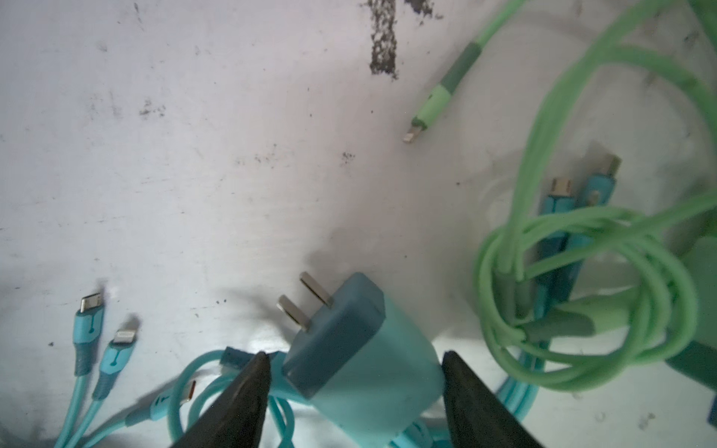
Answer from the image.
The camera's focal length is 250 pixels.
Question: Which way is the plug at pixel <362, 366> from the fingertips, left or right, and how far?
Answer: Right by 0.1 in

